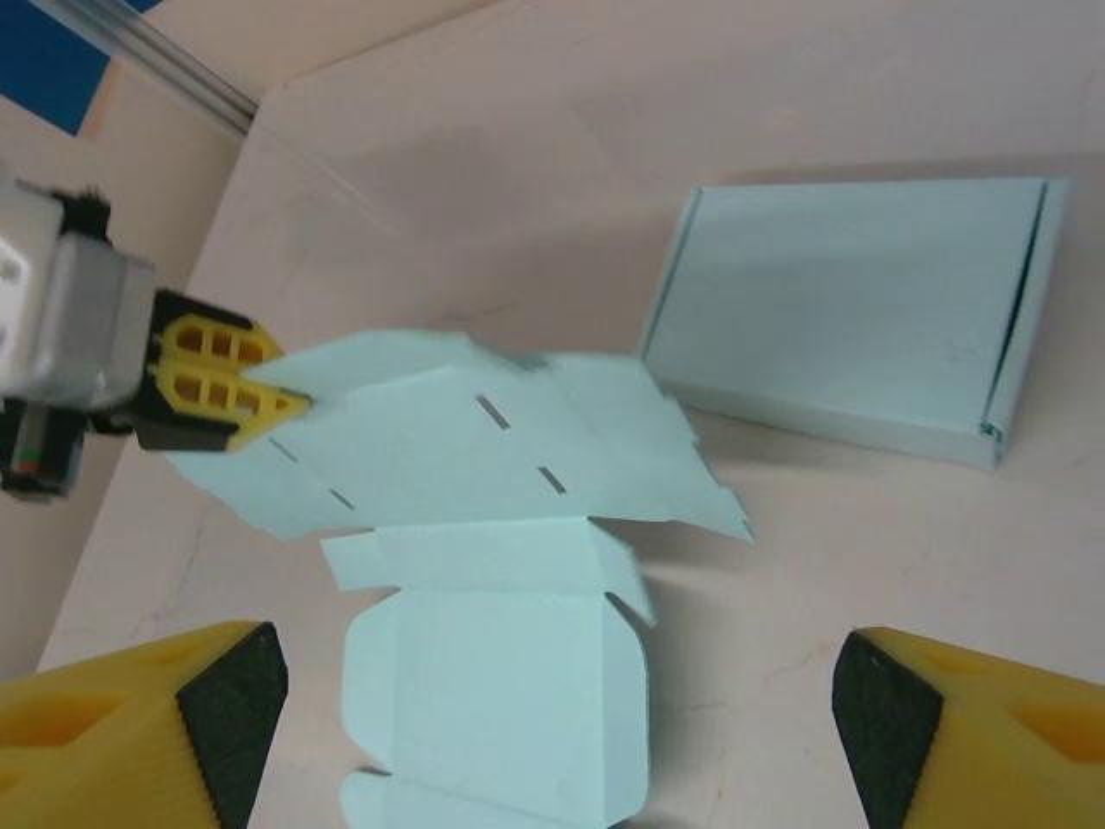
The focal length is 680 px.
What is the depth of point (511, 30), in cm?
53.9
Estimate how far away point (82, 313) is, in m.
0.189
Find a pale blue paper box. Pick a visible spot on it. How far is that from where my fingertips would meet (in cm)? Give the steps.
Where the fingertips would meet: pixel (558, 657), depth ≈ 9.4 cm
Pale blue paper box: pixel (865, 315), depth ≈ 26.9 cm
Ahead = object depth - fingertip depth = 26.9 - 9.4 = 17.5 cm
Right of the fingertips ≈ 12.5 cm
Down from the fingertips ≈ -7.3 cm
Straight-line distance = √(ahead² + right² + down²) = √(17.5² + 12.5² + (-7.3)²) = 22.7 cm
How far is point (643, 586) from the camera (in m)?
0.317
